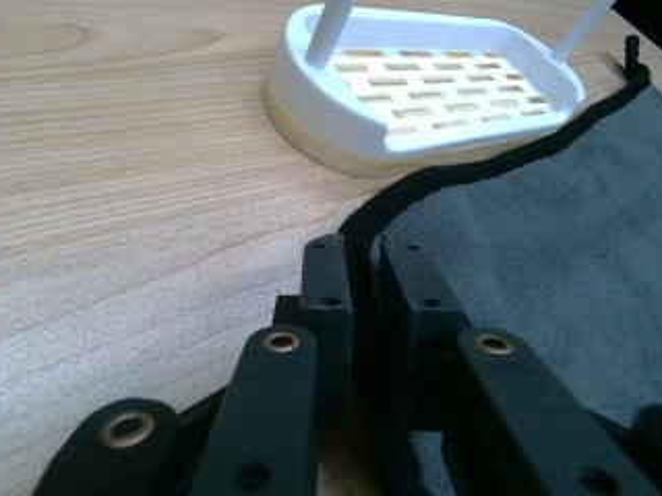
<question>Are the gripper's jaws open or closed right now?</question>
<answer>The jaws are nearly closed, with the cloth's black edge between them.</answer>
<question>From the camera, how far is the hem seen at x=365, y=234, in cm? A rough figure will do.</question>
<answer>13</answer>
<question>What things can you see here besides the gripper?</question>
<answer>A grey cloth, a white slotted rack, a wood-grain surface</answer>
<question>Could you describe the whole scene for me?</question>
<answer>A black gripper reaches over a light wood-grain surface, with the black edge of a grey cloth between its jaws. Behind it sits a white rack with a slotted base and upright posts. The cloth spreads out to the right.</answer>
